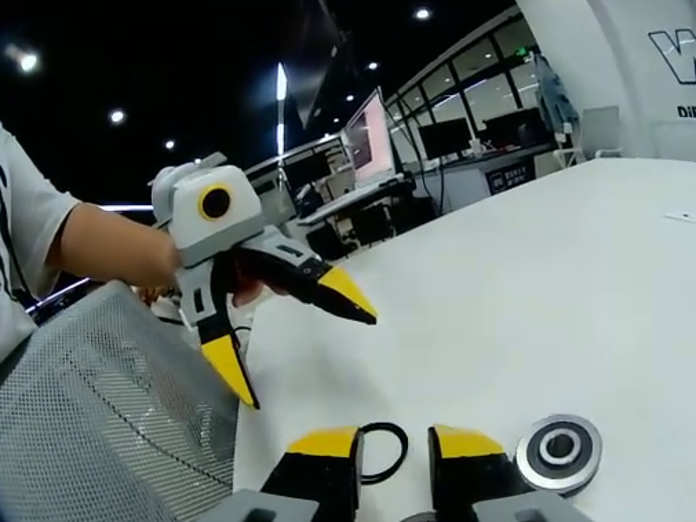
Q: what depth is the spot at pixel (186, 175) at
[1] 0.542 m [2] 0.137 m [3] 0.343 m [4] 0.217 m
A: [4] 0.217 m
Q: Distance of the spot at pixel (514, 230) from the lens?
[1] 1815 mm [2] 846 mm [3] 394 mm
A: [3] 394 mm
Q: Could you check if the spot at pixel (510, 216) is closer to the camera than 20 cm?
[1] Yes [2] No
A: [2] No
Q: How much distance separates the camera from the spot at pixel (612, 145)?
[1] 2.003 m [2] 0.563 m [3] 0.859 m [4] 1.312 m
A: [4] 1.312 m
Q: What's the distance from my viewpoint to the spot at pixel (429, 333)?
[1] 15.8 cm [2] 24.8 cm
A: [2] 24.8 cm
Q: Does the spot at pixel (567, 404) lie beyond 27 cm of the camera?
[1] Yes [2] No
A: [2] No
